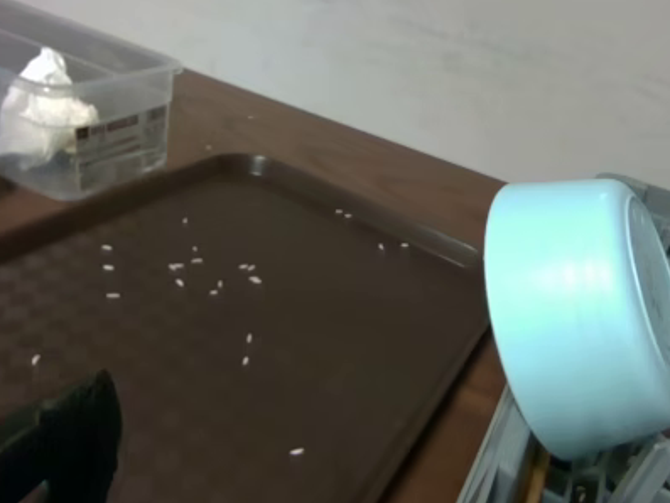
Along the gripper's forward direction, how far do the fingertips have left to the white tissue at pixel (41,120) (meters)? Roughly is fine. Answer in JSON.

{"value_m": 0.30}

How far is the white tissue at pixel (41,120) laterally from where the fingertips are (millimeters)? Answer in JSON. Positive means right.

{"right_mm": -259}

